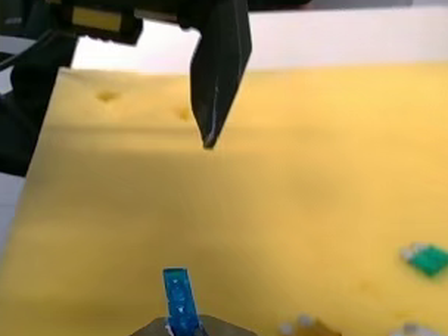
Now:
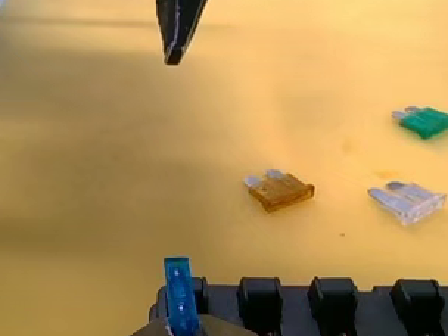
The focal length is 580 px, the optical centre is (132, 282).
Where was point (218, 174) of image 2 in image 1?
[256, 322]
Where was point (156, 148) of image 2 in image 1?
[199, 295]
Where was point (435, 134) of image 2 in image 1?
[439, 272]
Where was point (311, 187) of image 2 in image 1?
[338, 335]
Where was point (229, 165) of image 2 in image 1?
[264, 312]
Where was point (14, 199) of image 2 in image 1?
out of view
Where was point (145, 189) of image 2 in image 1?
out of view
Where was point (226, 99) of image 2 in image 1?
[253, 241]
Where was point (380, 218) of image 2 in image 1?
out of view
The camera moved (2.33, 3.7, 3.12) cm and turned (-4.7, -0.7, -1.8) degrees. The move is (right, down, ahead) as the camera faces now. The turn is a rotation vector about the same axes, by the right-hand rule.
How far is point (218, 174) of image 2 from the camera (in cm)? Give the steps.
Match in image 1: (256, 322)
Lens distortion: small
Corrected for the turn = (256, 322) rotated by (4.7, 0.7, 1.8) degrees = (263, 278)
Shift in y = 278 − 174 = 104 px
Pixels from centre = 278 − 282 = -4 px
Depth = (focal length × move down − pixels from centre × move ahead) / shift = (580 × 3.7 − (-4) × 3.12) / 104 = (2146 − (-12.48)) / 104 = 2158.48 / 104 = 20.8 cm
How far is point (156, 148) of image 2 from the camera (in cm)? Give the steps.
Match in image 1: (199, 295)
Lens distortion: small
Corrected for the turn = (199, 295) rotated by (4.7, 0.7, 1.8) degrees = (207, 250)
Shift in y = 250 − 148 = 102 px
Pixels from centre = 250 − 282 = -32 px
Depth = (focal length × move down − pixels from centre × move ahead) / shift = (580 × 3.7 − (-32) × 3.12) / 102 = (2146 − (-99.84)) / 102 = 2245.84 / 102 = 22.0 cm
